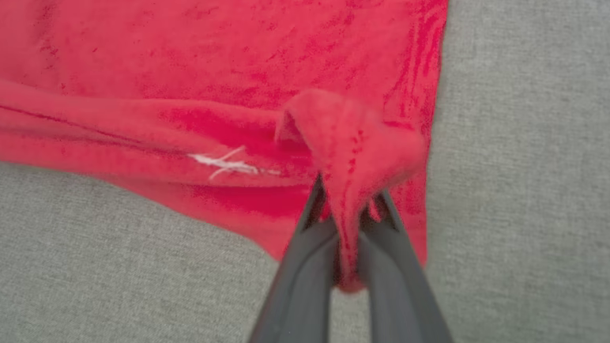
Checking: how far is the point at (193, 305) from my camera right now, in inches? 7.3 in, roughly.
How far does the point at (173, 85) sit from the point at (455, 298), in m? It's about 0.185 m.
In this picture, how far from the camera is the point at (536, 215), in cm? It's roughly 16.1 cm from the lens.
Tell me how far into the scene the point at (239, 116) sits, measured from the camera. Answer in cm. The depth is 18.5 cm.
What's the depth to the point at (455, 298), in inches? Somewhere near 6.2 in.
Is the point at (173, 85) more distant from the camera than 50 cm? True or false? false
